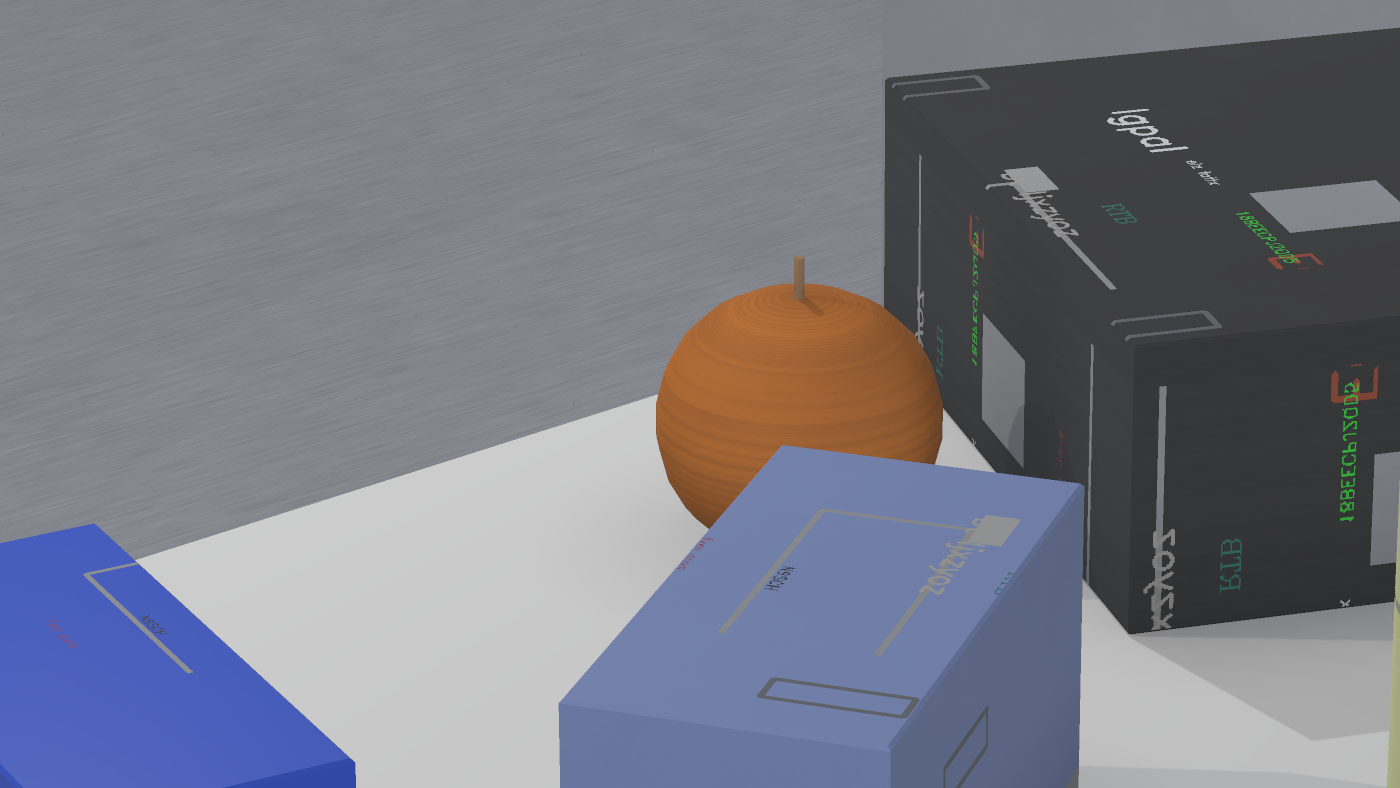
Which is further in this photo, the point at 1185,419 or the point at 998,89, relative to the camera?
the point at 998,89

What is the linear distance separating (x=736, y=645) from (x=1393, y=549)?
248 mm

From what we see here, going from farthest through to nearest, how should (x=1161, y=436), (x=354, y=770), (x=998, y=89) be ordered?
(x=998, y=89)
(x=1161, y=436)
(x=354, y=770)

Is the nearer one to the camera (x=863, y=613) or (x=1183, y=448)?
(x=863, y=613)

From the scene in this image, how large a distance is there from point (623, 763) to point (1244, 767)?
0.20 metres

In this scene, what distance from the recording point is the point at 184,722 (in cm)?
111.7

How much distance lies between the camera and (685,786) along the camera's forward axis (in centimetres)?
112.1

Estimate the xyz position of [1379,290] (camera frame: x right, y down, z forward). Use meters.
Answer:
(0.158, -0.024, 1.331)

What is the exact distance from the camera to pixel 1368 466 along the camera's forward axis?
1.33 meters

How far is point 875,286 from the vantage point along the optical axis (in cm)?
379.4

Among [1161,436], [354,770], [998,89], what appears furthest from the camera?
[998,89]

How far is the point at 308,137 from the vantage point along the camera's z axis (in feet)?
13.36

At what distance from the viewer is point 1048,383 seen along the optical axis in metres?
1.37

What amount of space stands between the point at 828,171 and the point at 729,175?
0.07 m

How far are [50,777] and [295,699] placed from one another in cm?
20.8

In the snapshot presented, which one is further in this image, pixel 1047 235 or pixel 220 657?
pixel 1047 235

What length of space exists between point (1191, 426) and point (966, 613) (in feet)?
0.55

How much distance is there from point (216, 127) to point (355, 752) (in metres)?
2.85

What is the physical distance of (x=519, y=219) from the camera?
12.847 feet

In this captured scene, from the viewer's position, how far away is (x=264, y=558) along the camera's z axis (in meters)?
1.37

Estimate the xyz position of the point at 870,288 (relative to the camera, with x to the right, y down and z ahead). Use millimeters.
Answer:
(113, -70, 3791)

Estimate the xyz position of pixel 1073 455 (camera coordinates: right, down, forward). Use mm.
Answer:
(88, 15, 1353)

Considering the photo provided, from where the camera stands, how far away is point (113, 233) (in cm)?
389.7
